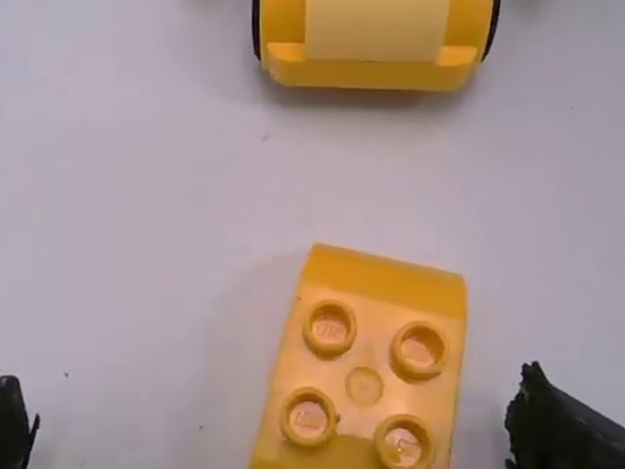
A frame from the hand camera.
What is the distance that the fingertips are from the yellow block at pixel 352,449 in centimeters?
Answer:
About 1.7 centimetres
